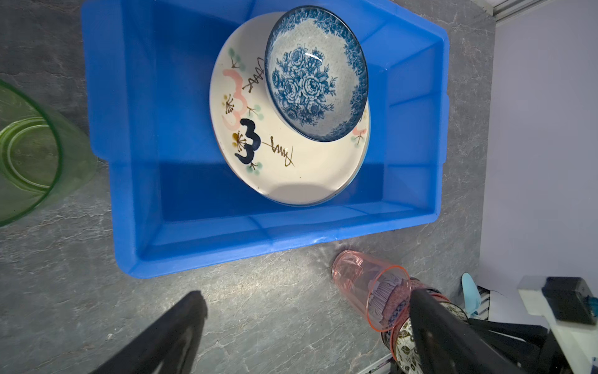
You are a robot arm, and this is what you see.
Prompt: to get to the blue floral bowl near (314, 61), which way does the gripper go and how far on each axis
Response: 1.7 centimeters to the right, 9.7 centimeters up, 21.4 centimeters forward

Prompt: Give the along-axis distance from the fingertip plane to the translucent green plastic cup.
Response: about 6.3 centimeters

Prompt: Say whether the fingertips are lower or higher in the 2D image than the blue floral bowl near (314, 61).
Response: lower

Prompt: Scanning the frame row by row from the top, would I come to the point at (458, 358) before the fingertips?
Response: no

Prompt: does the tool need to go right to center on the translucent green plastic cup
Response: no

